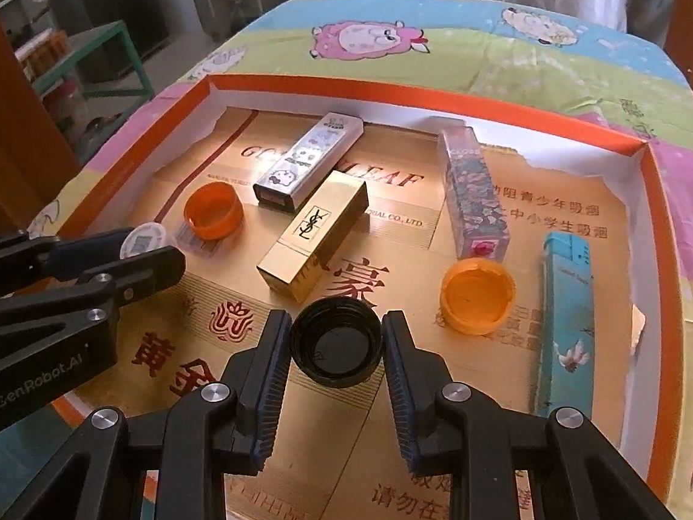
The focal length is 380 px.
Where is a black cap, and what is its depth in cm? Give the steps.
Position in the image: (336, 343)
Opposite edges: (337, 295), (337, 389)
Size in pixels = 389 − 295 = 94 px
Actual size ≈ 3.2 cm
Distance from the camera = focal length × actual size ÷ size in pixels = 380 × 3.2 ÷ 94 = 12.9 cm
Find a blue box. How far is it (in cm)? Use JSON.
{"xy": [568, 318], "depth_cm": 12.1}
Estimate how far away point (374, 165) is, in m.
0.207
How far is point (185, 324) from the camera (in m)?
0.158
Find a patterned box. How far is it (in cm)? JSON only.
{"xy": [471, 197], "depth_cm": 15.6}
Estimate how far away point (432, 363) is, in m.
0.087
